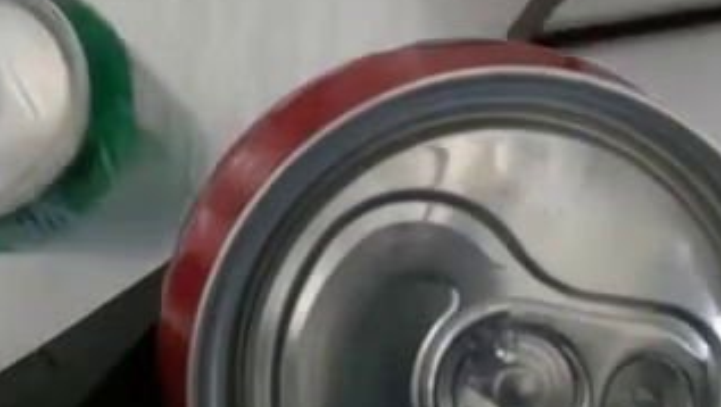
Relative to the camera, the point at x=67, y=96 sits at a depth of 15.9 centimetres.
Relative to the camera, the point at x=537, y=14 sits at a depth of 25.9 centimetres.
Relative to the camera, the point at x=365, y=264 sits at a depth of 6.8 centimetres.
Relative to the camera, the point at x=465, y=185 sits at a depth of 6.9 centimetres.
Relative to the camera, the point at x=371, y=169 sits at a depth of 6.9 centimetres.
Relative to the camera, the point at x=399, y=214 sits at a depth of 6.9 centimetres.
